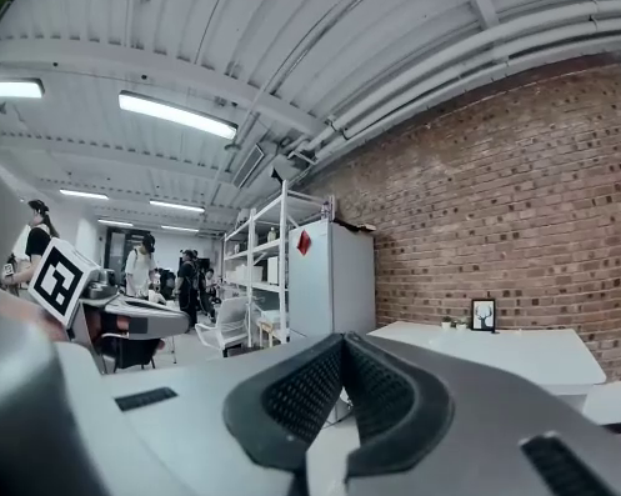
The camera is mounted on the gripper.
In camera coordinates, the spot at (x=354, y=193) has a depth of 6.4 feet.
In camera coordinates, the spot at (x=336, y=106) has a depth of 5.9 feet.
In camera coordinates, the spot at (x=258, y=240) has a depth of 9.9 feet.
